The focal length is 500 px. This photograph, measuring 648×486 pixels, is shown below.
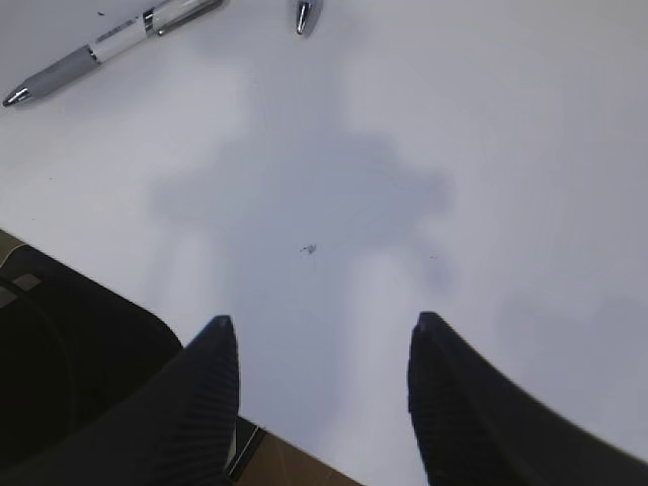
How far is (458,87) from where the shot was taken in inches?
11.28

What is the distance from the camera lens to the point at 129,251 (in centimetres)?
27.6

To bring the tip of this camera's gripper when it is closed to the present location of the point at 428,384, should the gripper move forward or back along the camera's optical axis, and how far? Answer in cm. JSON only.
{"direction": "back", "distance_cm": 1.9}

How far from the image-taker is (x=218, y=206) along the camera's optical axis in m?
0.279

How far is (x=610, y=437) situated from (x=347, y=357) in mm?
152

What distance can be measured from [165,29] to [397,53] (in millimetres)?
131

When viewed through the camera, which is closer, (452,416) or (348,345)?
(452,416)

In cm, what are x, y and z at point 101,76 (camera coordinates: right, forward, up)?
(-12.6, 28.1, 8.2)

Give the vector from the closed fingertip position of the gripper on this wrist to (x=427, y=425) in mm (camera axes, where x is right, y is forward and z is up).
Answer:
(22, -17, -17)

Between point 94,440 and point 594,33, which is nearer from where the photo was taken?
point 94,440

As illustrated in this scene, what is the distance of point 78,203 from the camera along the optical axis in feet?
0.908

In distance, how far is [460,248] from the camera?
28.1cm

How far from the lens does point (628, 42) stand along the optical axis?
0.956 ft

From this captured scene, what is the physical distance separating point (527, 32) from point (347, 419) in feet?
0.795

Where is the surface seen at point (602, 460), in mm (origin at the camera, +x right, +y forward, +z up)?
(35, 64, -30)

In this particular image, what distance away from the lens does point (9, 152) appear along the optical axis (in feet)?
0.909

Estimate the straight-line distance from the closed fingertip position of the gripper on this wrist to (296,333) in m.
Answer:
0.160

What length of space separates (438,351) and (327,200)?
0.189 meters

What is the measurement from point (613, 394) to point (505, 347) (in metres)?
0.065

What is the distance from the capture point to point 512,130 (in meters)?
0.286

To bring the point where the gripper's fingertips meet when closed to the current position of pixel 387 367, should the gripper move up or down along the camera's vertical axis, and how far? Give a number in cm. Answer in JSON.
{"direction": "down", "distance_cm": 5.4}

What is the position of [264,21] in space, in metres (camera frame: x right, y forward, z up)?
(-0.035, 0.285, 0.115)

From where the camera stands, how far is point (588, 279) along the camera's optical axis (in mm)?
282

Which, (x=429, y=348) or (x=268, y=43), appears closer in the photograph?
(x=429, y=348)

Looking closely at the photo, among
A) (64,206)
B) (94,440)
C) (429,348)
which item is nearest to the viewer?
(94,440)

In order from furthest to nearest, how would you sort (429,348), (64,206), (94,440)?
(64,206), (429,348), (94,440)

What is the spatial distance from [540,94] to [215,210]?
0.197 m
